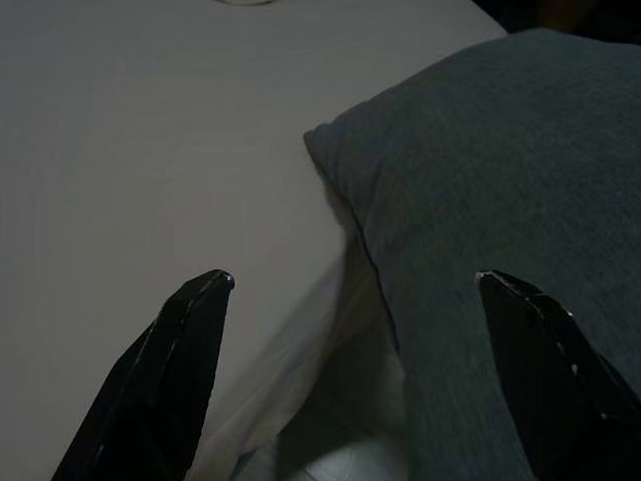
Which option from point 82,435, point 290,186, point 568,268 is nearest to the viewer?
point 82,435

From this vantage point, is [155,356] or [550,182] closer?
[155,356]

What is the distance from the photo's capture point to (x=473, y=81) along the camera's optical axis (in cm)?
29.5

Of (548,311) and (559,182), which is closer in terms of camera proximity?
(548,311)

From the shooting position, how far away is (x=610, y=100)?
0.773 ft

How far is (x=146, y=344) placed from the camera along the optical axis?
0.078m

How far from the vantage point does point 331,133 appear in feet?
1.172

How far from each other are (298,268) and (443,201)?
118 mm

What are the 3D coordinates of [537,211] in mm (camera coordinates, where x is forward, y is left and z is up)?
(216, -114, 15)

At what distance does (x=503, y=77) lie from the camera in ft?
0.933

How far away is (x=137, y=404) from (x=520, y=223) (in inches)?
8.07

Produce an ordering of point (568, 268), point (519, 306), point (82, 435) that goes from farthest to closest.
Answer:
point (568, 268), point (519, 306), point (82, 435)

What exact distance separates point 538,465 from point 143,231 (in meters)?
0.278

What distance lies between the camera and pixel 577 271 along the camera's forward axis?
19.5 centimetres

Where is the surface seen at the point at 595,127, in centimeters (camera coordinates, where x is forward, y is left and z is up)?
(22.7, -15.3, 6.3)

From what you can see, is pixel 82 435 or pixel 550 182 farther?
pixel 550 182

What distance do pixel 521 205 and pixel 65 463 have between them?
0.222 m

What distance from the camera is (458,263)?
22.2 cm

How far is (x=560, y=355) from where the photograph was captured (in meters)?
0.075

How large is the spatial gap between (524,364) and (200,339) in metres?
0.069

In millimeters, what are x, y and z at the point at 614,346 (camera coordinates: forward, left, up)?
(173, -124, -45)

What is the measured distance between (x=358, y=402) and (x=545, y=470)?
0.775 meters

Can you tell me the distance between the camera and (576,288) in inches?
7.54
